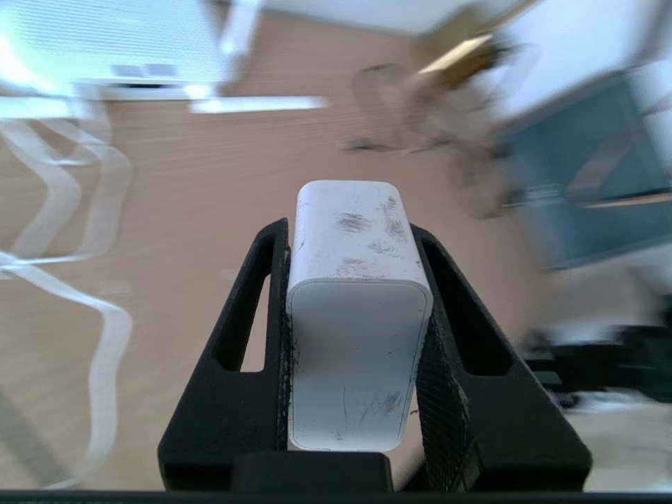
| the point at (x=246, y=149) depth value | 47.3 cm |
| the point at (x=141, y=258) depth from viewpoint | 35.8 cm |
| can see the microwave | no |
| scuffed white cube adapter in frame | yes |
